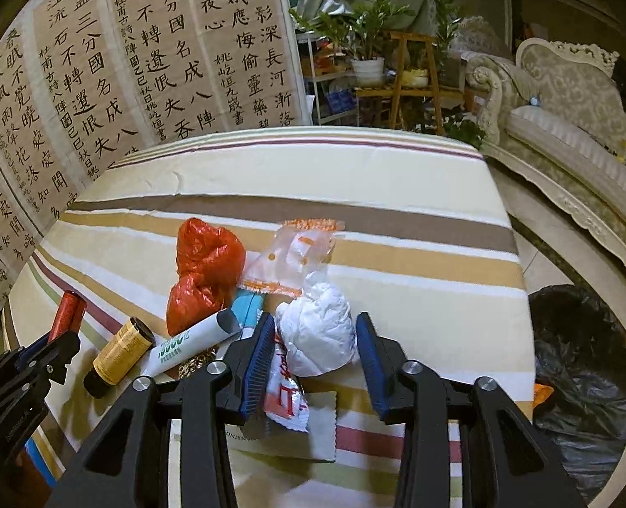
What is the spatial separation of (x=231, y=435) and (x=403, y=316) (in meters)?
0.118

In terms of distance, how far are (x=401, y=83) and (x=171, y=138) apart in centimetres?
98.0

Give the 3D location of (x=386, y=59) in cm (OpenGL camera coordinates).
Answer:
(34.3, 92.9, -92.2)

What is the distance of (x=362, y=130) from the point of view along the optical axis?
31.6 centimetres

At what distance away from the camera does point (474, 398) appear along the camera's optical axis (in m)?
0.060

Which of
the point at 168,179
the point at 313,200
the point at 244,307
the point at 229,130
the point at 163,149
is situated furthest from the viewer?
the point at 229,130

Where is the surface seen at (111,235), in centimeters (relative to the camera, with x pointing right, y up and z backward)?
(-25.2, 2.4, -24.8)

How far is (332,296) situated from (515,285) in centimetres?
13.2

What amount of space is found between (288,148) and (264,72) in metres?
0.766

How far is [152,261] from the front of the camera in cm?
20.3

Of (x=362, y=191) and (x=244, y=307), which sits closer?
(x=244, y=307)

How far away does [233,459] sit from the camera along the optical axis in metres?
0.097

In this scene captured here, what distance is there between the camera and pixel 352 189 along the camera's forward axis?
0.226m

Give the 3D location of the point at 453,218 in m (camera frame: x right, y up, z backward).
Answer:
(0.115, 0.029, -0.185)

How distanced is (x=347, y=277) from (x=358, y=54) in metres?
1.232

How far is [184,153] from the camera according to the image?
0.370m

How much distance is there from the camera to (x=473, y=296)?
0.138 m

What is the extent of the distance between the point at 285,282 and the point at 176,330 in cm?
7.6

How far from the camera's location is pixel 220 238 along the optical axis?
0.156 m

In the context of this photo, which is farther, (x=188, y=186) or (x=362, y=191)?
(x=188, y=186)

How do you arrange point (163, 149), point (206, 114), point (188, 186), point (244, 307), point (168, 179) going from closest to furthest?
point (244, 307), point (188, 186), point (168, 179), point (163, 149), point (206, 114)

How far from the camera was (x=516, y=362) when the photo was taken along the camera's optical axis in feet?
0.339

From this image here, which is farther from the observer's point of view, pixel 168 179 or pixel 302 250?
pixel 168 179
